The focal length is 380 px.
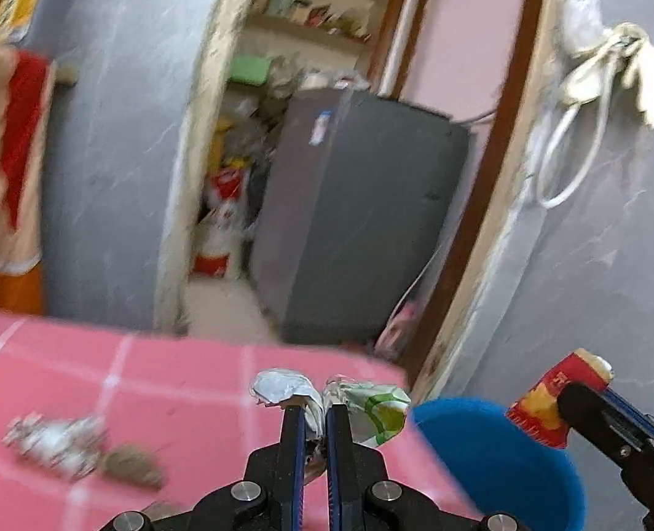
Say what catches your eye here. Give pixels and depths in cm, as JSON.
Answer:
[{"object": "grey appliance", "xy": [346, 220], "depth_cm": 113.7}, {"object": "crumpled patterned wrapper", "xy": [57, 438], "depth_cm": 15.0}, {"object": "brown scrap", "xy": [134, 463], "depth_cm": 17.4}, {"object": "blue bucket", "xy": [500, 472], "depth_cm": 45.1}]

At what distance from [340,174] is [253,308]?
0.654 m

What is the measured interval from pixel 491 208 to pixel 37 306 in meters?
0.954

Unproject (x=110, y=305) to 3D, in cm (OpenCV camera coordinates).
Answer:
(-41.4, 6.6, 63.7)

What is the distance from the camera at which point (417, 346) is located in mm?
1072

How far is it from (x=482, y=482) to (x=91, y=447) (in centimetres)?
53.6

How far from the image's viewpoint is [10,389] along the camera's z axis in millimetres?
182

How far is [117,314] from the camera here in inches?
25.53

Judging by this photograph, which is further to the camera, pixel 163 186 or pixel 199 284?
pixel 199 284

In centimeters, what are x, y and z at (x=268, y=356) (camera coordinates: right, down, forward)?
(-5.3, 8.2, 32.9)

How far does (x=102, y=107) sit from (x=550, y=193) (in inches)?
38.90

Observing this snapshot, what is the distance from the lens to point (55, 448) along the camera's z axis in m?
0.147

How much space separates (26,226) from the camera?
0.382 meters

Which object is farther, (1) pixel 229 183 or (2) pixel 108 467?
(1) pixel 229 183

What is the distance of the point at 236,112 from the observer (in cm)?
149.4

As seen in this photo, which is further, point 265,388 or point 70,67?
point 70,67

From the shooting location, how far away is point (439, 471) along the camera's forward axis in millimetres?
236

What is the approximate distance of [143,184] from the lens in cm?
58.2
